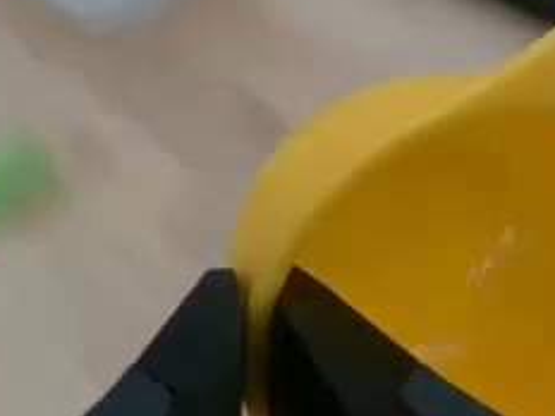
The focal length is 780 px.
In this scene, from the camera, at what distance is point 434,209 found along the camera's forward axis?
0.13 metres

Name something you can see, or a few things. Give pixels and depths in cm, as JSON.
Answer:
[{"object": "yellow scoop", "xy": [520, 249], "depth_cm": 13.4}]

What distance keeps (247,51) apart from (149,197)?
89 millimetres

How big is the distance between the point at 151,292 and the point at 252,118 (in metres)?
0.09

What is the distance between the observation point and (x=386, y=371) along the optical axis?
0.250 ft

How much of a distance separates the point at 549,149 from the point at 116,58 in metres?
0.28

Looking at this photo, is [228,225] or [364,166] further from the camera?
[228,225]

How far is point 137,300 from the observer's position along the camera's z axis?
300 mm

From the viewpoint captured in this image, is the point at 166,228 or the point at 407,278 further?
the point at 166,228

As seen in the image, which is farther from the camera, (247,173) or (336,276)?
(247,173)

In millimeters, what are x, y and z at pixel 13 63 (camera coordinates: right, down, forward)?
(-135, -74, 378)

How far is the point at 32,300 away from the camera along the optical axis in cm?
30.3

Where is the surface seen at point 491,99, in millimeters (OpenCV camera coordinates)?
(30, -16, 115)

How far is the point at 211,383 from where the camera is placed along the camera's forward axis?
0.07 meters

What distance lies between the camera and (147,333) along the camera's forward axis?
29.2 centimetres

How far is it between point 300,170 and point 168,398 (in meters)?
0.05

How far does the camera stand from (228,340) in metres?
0.08

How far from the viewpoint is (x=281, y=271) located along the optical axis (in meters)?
0.10
